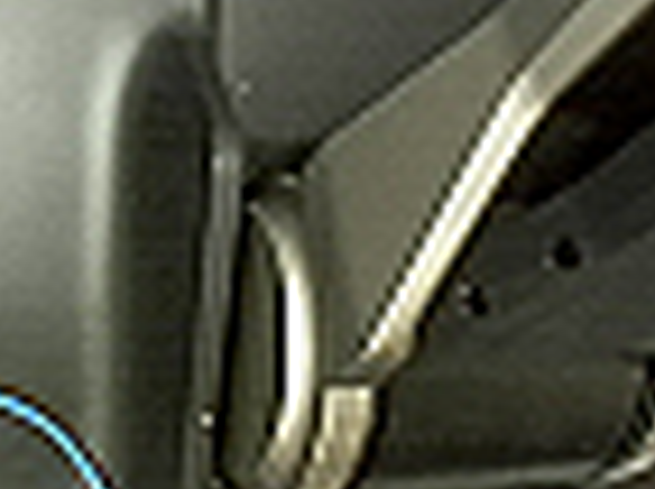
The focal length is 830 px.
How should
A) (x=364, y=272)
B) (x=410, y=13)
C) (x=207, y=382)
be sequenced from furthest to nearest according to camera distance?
(x=410, y=13) > (x=207, y=382) > (x=364, y=272)

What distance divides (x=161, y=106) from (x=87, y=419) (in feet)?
0.413

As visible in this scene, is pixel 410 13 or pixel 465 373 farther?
pixel 410 13

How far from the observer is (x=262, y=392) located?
293 mm

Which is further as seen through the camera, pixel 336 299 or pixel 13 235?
pixel 13 235

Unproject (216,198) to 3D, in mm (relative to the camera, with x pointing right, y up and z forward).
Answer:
(-39, 16, 298)

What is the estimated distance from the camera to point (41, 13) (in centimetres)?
31.6

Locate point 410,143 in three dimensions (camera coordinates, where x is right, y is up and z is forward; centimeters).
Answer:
(2.3, 2.8, 23.5)

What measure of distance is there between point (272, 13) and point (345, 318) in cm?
18.5

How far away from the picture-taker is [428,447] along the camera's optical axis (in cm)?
28.4

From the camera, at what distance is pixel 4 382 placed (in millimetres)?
313

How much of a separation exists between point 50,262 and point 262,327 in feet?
0.291

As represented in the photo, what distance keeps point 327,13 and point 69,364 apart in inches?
7.93

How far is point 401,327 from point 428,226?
0.114 feet

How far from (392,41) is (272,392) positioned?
0.210 m

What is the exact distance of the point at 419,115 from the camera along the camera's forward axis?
0.764 feet

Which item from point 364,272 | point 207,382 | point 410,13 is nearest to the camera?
point 364,272

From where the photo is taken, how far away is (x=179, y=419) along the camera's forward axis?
31.5 cm

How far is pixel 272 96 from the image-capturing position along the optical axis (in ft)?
1.280

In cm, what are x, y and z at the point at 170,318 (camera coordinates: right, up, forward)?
(-5.9, -2.8, 31.4)

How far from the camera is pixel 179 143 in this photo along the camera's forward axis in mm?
314

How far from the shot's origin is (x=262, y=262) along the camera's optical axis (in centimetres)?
29.5
